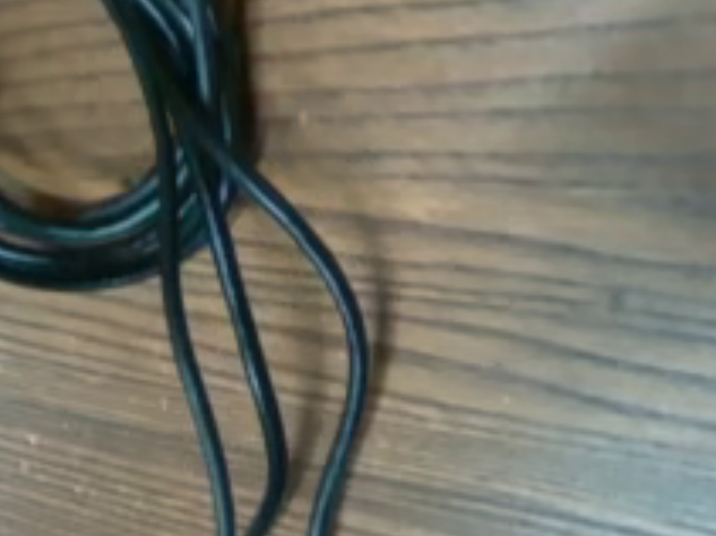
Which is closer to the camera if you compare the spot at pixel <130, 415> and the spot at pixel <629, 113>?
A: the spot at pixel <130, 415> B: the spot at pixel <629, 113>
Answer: B
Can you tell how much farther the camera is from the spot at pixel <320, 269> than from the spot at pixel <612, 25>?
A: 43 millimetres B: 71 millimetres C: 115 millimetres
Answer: A
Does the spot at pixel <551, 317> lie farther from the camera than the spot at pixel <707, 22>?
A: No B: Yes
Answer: B
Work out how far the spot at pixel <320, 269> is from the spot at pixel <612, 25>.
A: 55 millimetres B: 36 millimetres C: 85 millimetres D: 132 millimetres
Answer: C
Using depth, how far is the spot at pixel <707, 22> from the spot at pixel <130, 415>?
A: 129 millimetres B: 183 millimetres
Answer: B
